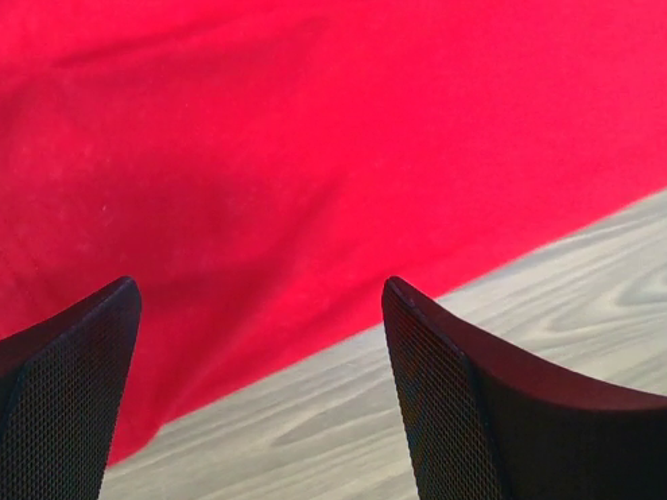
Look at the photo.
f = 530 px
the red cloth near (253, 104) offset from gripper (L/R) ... 0.2 centimetres to the left.
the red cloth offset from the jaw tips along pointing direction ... 6.3 centimetres.
